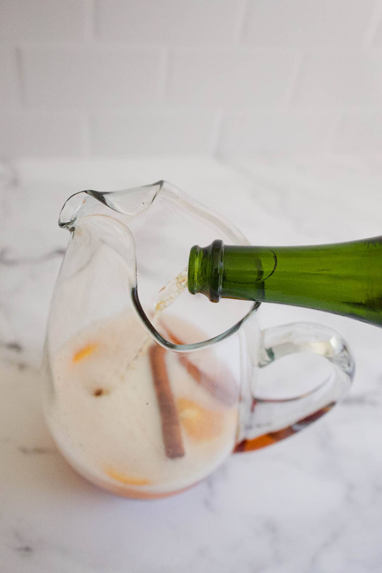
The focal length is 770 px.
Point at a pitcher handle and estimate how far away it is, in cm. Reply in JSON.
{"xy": [303, 404], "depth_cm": 50.2}
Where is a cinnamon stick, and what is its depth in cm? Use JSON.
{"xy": [165, 403], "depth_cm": 46.1}
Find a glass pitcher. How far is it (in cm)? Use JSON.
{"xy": [171, 358], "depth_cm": 44.8}
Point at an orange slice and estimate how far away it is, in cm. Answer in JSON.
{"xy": [199, 420], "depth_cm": 46.1}
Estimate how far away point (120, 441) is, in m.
0.445
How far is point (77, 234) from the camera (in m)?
0.429
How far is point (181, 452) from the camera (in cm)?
45.4
